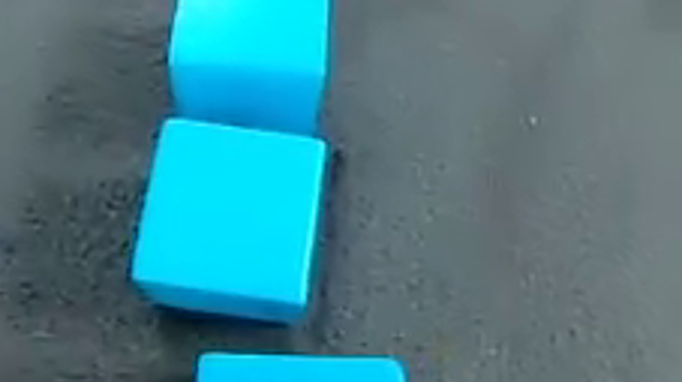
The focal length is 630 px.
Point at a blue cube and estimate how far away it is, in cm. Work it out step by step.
Position in the image: (253, 7)
Edge pixels: (171, 31), (326, 46)
Span in the image = sqrt((326 - 171)^2 + (46 - 31)^2) = 156 px
Actual span: about 3.0 cm
Depth = focal length * actual span / span in the image = 630 * 3.0 / 156 = 12.1 cm
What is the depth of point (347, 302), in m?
0.135
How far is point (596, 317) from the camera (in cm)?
13.7
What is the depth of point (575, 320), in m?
0.136
